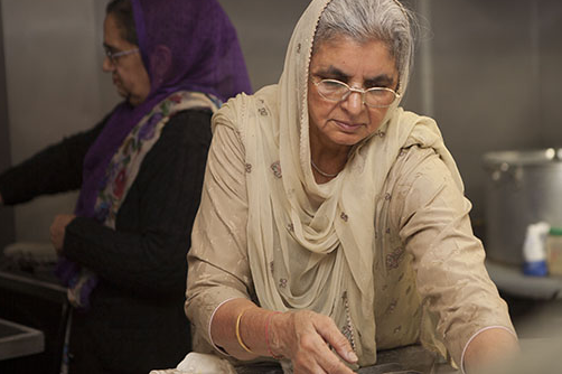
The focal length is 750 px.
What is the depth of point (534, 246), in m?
2.506
